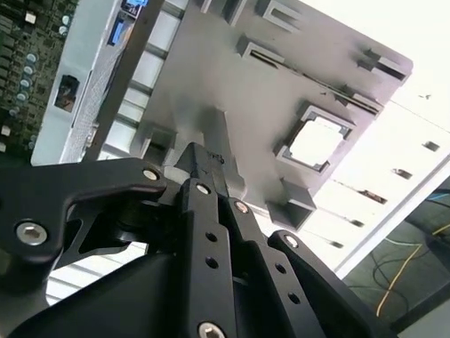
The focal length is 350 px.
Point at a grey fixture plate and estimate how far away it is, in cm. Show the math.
Location: (209, 72)
Edges: (168, 54), (360, 134)
Span in pixels = sqrt((360 - 168)**2 + (134 - 54)**2) = 208 px
Actual span ~ 21.5 cm
Distance = focal length * actual span / span in pixels = 350 * 21.5 / 208 = 36.2 cm
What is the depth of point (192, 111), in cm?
36.1
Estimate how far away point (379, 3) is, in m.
0.31
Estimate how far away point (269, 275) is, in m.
0.09
